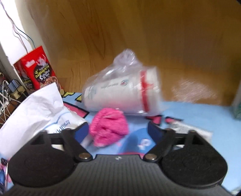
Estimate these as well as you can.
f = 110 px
### Looking at this photo, what's the depth of the bagged cups at pixel (123, 92)?
19.9 centimetres

### How far is the spot at (78, 69) away from the bagged cups at pixel (123, 92)?
24.5 centimetres

### Tell me which of the spot at (172, 86) and the spot at (78, 69) sits nearer to the lens.
the spot at (172, 86)

### Work out how far the spot at (153, 98) is from the spot at (172, 86).
10.8 centimetres

### Distance of the spot at (53, 60) from the lens?
39.3 centimetres

### Depth of the spot at (125, 112) from the viewer?
21.5 centimetres

### Distance of the spot at (53, 60) relative to the spot at (125, 112)?
37.7 centimetres

